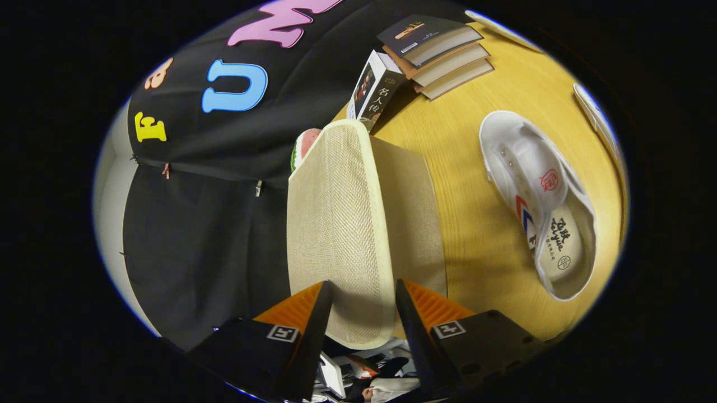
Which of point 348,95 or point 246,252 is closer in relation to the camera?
point 348,95

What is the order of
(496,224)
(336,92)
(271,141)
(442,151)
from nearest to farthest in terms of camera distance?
(496,224) → (442,151) → (336,92) → (271,141)

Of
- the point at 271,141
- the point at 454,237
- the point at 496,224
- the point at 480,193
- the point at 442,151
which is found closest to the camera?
the point at 496,224

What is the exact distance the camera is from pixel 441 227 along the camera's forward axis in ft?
0.888

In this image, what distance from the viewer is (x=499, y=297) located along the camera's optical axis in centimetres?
16.8

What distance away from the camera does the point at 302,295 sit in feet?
0.390

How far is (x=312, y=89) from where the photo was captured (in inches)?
23.34

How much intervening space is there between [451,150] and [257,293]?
1124mm

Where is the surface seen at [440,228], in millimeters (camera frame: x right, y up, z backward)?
(121, -36, -270)

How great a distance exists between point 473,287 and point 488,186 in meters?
0.168

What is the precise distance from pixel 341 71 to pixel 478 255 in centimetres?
79.8

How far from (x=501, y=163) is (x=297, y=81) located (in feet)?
2.548

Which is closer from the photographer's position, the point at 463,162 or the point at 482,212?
the point at 482,212

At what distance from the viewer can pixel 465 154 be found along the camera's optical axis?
0.246 metres

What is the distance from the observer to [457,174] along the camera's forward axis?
259 millimetres

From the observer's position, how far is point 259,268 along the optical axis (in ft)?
2.826

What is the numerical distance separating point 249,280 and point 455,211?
3.444 ft

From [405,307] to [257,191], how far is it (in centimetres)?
115.7

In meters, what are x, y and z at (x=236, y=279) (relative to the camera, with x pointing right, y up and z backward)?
(-0.703, -0.447, -0.761)

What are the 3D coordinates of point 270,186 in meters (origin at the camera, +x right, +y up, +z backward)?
(-0.596, 0.164, -1.070)

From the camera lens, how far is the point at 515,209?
0.171 m

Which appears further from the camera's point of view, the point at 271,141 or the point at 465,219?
the point at 271,141

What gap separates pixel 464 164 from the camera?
249 mm
